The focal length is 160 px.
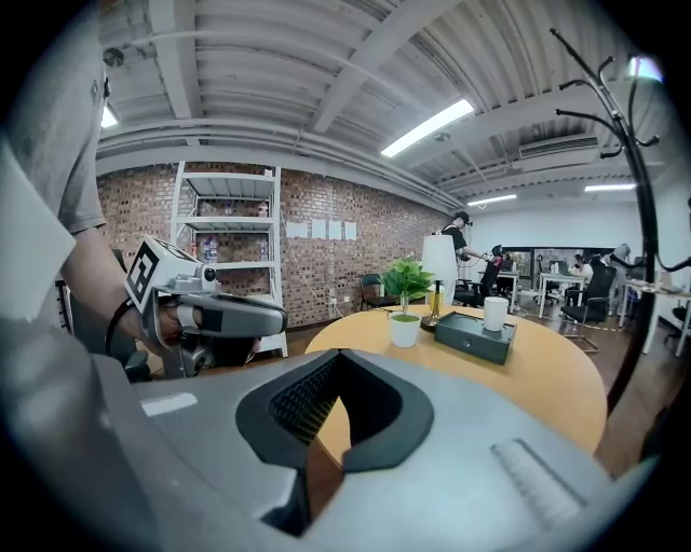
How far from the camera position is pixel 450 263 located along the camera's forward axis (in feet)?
1.846

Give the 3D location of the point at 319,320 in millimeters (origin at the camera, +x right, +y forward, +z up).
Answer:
(-375, 2524, -801)

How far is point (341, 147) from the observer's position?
196.0cm

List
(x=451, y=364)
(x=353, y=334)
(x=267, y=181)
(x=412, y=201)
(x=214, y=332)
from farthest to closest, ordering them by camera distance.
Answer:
1. (x=412, y=201)
2. (x=267, y=181)
3. (x=353, y=334)
4. (x=451, y=364)
5. (x=214, y=332)

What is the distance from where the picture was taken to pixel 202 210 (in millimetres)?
1618

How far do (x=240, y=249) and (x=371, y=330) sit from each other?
198.1 centimetres

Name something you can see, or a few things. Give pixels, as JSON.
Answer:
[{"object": "potted plant", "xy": [406, 302]}]

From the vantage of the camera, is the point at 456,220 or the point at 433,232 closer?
the point at 456,220

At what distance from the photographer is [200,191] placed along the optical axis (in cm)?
144.3

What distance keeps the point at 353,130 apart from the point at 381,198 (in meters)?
1.342

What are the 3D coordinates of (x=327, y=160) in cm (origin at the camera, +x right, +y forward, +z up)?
(-24.8, 241.9, 184.6)

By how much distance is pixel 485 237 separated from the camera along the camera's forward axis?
12.225 ft

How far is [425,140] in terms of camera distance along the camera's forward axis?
208.6 centimetres

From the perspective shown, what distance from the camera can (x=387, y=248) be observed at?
10.206 feet

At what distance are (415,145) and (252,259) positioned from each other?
3.177 m

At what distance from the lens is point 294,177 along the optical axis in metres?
2.183

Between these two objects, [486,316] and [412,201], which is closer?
[486,316]

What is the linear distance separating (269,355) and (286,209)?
1.920 m
